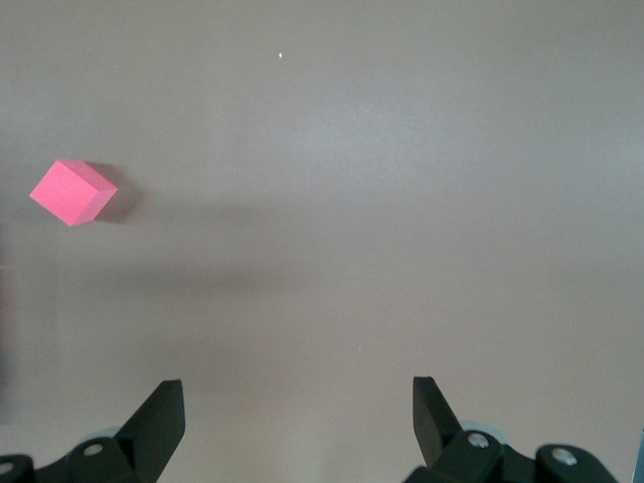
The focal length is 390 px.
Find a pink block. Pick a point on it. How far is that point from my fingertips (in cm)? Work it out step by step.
Where the fingertips would meet: at (298, 384), depth ≈ 16.4 cm
Pink block: at (72, 190), depth ≈ 48.6 cm
Forward = object depth - fingertip depth = 48.6 - 16.4 = 32.2 cm
Right of the fingertips ≈ -30.6 cm
Down from the fingertips ≈ -12.6 cm
Total distance = √(forward² + right² + down²) = √(32.2² + (-30.6)² + (-12.6)²) = 46.2 cm
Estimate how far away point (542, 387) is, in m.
0.67
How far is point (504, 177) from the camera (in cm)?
59.5
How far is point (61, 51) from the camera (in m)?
0.51
